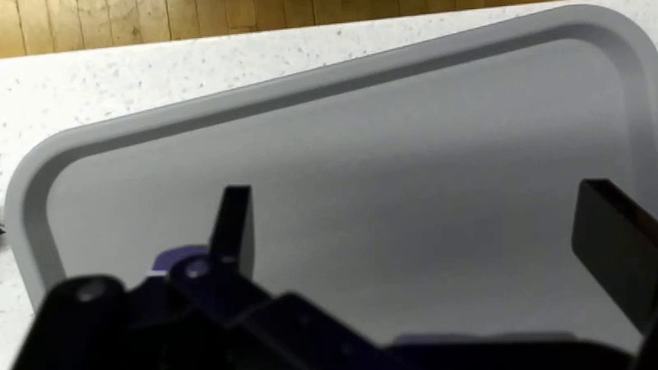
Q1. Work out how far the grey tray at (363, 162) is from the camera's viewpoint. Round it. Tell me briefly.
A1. Depth: 0.38 m.

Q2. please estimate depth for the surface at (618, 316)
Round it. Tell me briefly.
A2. The surface at (618, 316) sits about 0.43 m away.

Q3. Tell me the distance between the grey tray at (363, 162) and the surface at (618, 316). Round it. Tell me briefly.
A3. The distance is about 0.21 m.

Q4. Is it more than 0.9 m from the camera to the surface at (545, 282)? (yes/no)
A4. no

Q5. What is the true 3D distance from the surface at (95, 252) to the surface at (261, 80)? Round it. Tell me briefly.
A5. Close to 0.15 m.

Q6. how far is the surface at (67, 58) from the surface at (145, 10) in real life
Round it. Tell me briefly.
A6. My estimate is 0.91 m.

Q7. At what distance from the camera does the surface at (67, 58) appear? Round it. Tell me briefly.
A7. It's about 0.36 m away.

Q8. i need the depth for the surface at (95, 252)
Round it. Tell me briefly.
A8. 0.38 m or so.

